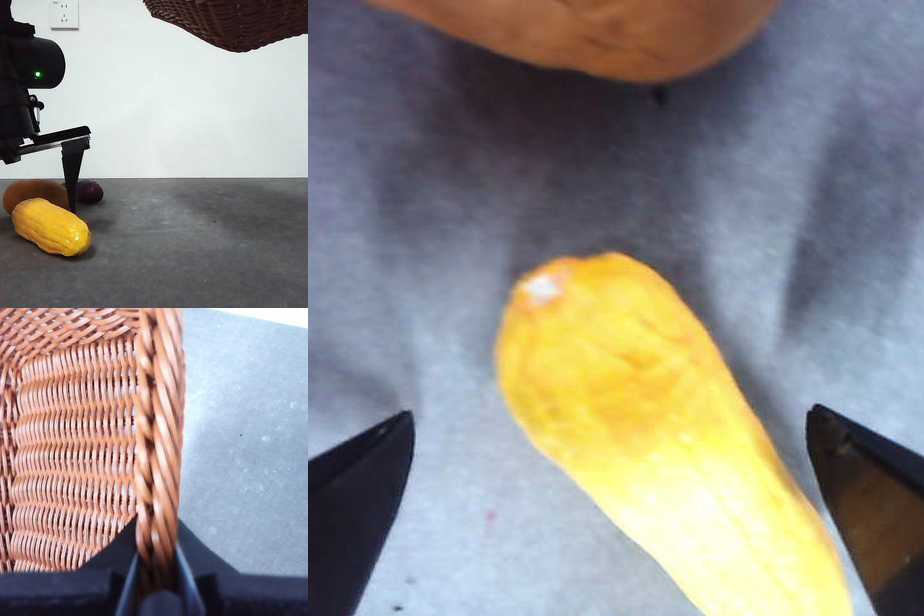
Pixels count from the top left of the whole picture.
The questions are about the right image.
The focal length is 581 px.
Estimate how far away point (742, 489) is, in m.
0.114
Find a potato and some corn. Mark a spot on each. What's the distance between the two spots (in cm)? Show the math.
Potato: at (591, 32), depth ≈ 8.3 cm
Corn: at (655, 435), depth ≈ 10.4 cm
Difference across the image ≈ 6.3 cm
Depth difference = 10.4 - 8.3 = 2.1 cm
Total distance = √(difference across the image² + depth difference²) = √(6.3² + 2.1²) = 6.6 cm
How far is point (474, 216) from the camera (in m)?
0.130
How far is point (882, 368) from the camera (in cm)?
16.9
